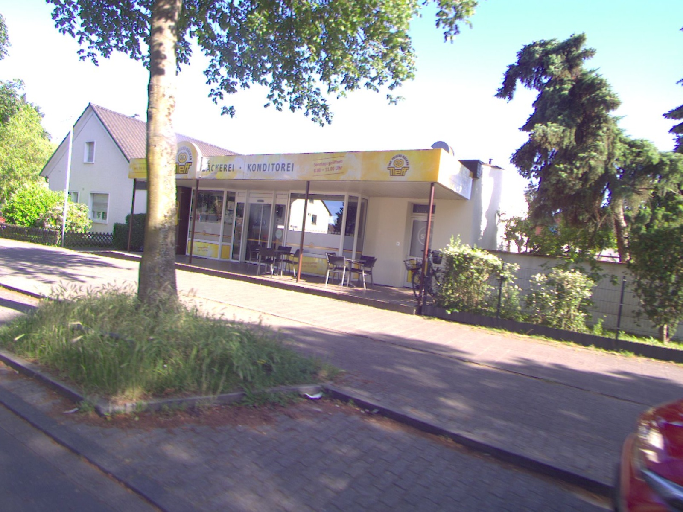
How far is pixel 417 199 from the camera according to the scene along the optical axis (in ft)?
40.3

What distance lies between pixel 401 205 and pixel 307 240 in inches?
123

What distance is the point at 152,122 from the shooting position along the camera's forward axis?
499 cm

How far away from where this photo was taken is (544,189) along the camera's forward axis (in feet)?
32.7

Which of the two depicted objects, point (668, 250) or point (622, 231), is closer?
point (668, 250)

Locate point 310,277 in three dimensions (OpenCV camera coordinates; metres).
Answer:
(-0.94, 0.63, 12.92)

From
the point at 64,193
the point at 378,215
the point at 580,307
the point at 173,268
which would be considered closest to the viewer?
the point at 173,268

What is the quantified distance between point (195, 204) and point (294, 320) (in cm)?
1078

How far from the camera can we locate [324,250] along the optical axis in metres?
12.9

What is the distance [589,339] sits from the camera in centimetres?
728

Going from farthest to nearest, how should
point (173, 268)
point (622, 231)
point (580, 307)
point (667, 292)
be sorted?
point (622, 231) → point (580, 307) → point (667, 292) → point (173, 268)

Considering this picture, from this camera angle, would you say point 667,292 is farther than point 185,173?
No

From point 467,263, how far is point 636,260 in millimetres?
3311

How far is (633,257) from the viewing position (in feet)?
28.5

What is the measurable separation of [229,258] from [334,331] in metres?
9.65

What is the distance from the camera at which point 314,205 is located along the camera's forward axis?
585 inches

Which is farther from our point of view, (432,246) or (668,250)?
(432,246)

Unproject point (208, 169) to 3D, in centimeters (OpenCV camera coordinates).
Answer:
(-420, -261, 1351)

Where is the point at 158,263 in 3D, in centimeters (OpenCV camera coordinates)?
(-215, 8, 503)

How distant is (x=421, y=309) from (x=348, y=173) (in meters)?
3.67

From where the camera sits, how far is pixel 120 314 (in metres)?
5.21

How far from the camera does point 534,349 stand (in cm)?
681

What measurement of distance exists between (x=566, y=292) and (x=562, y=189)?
220cm
